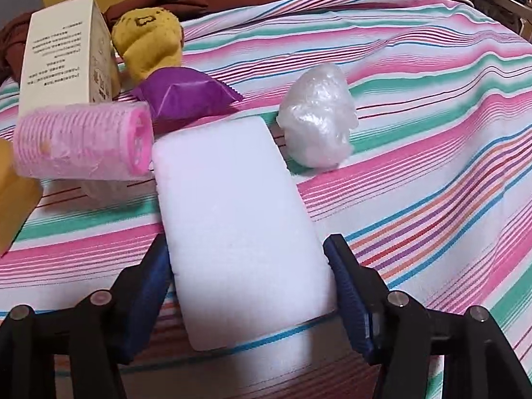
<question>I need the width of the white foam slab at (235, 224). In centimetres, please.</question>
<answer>5.6</answer>
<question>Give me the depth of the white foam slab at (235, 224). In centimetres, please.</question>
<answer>11.1</answer>
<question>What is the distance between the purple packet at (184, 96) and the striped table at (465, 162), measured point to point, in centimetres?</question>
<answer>17.9</answer>
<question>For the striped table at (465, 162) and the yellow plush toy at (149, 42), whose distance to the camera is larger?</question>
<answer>yellow plush toy</answer>
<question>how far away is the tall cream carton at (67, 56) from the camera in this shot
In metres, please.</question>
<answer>0.144</answer>
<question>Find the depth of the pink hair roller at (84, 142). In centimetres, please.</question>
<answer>10.6</answer>
